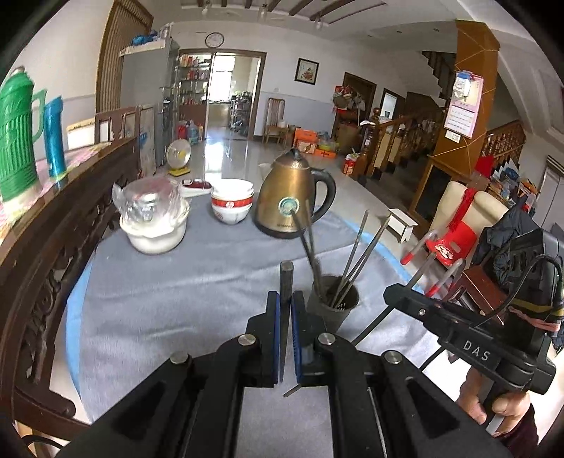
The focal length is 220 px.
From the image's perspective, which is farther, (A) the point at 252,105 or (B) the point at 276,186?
(A) the point at 252,105

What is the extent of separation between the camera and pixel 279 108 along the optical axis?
155.57 inches

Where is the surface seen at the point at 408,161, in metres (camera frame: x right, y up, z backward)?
(2.153, 1.368, -3.036)

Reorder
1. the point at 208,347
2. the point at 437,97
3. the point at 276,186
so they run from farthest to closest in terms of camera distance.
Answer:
1. the point at 437,97
2. the point at 276,186
3. the point at 208,347

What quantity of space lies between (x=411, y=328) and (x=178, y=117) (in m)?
4.337

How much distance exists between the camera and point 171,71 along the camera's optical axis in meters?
2.014

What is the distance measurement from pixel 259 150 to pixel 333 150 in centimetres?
162.3

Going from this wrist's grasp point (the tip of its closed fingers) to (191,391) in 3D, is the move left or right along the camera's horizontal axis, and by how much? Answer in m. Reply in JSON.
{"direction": "left", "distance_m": 0.034}

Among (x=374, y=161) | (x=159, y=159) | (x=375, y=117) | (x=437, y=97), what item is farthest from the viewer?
(x=437, y=97)

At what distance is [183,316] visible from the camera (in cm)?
36.1

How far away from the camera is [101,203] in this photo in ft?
1.647

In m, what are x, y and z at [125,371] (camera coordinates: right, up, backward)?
(-0.259, -0.214, -0.241)

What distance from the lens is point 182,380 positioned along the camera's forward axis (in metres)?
0.060

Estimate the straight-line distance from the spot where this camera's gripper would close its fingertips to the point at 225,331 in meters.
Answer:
0.276

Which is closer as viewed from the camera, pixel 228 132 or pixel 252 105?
pixel 252 105

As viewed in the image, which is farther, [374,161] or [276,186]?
[374,161]

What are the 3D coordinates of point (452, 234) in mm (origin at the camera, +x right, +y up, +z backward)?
(1436, 62, -1398)

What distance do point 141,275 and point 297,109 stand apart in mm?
4795

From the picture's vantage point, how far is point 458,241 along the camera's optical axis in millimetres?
1352

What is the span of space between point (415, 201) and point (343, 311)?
2.353 metres

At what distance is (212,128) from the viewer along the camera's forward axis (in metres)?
4.221

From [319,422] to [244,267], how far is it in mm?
363

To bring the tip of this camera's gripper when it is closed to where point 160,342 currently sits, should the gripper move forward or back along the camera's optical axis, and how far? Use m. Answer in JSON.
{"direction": "forward", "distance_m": 0.175}

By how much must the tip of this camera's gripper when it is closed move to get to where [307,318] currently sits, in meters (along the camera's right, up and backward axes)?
(0.013, -0.002, 0.031)

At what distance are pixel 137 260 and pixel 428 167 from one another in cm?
252.2

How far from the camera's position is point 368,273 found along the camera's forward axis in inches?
21.44

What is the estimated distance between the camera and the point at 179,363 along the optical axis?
68 mm
